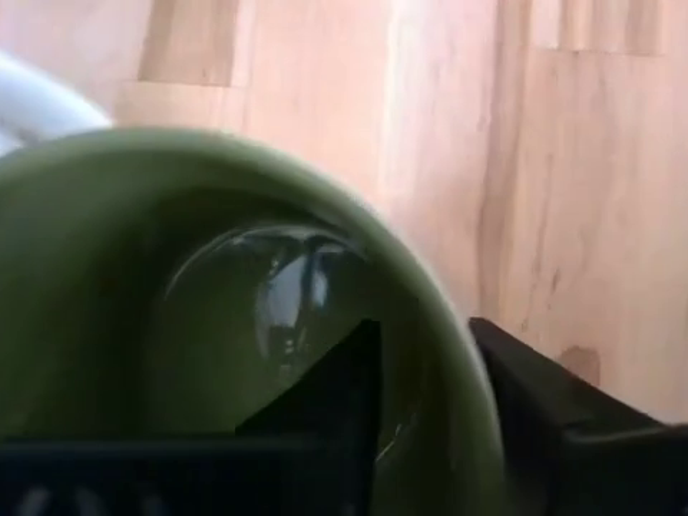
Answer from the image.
Operator: camera to pixel [78, 49] distance pls
[A] 22.5 cm
[B] 15.9 cm
Robot: B
Operator: Which sits in front relative to the camera, pixel [40, 212] or pixel [139, 257]?
[A] pixel [139, 257]
[B] pixel [40, 212]
Robot: B
Operator: What distance separates pixel [681, 242] from the camera?
[A] 3.7 cm
[B] 13.5 cm
[C] 7.1 cm
[D] 1.9 cm
Robot: B
Operator: What is the depth value of pixel [234, 414]?
[A] 19.6 cm
[B] 13.8 cm
[C] 9.7 cm
Robot: B
Operator: Please tell me the depth of pixel [119, 287] as seen from the camera.
[A] 21.6 cm
[B] 38.9 cm
[C] 6.6 cm
[D] 11.9 cm
Robot: D
Operator: How far off is pixel [93, 72] from whoever took this picture?
[A] 15.9 cm
[B] 7.8 cm
Robot: A
Operator: Could you tell me how far apart pixel [139, 257] and pixel [78, 49] really are?
[A] 17.6 cm
[B] 8.8 cm
[C] 4.4 cm
Robot: B
